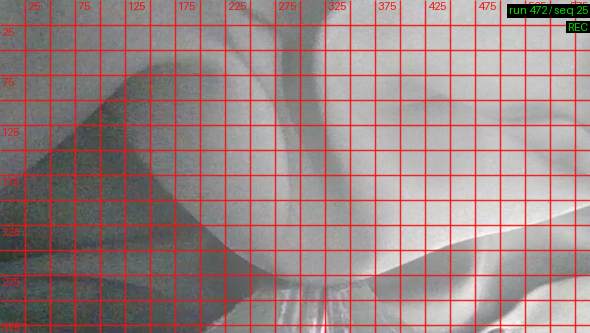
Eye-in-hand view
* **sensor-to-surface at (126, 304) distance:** 12.2 centimetres.
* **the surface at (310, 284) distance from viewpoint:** 11.7 centimetres.
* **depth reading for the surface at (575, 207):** 15.2 centimetres.
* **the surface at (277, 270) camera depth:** 11.3 centimetres.
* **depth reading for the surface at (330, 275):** 11.6 centimetres.
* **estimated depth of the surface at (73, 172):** 11.4 centimetres.
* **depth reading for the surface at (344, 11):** 11.9 centimetres.
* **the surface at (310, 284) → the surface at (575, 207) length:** 8.6 centimetres.
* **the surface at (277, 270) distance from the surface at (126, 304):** 3.6 centimetres.
